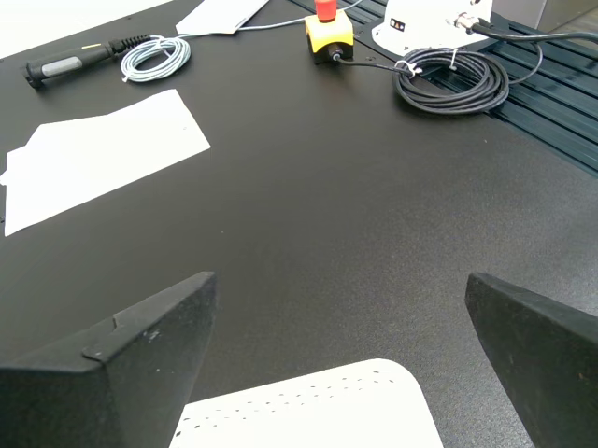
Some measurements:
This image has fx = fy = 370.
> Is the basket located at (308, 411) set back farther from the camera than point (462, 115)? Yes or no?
no
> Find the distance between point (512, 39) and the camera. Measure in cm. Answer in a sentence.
Point (512, 39) has a depth from the camera of 57.8 centimeters.
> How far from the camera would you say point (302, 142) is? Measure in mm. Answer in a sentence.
Measured from the camera, point (302, 142) is 539 millimeters away.
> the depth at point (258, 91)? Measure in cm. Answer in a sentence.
Point (258, 91) is at a depth of 64.4 centimeters.
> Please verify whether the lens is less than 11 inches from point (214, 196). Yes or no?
no
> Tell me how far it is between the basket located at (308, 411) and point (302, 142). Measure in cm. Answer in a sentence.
Going straight from the basket located at (308, 411) to point (302, 142) covers 36.4 centimeters.
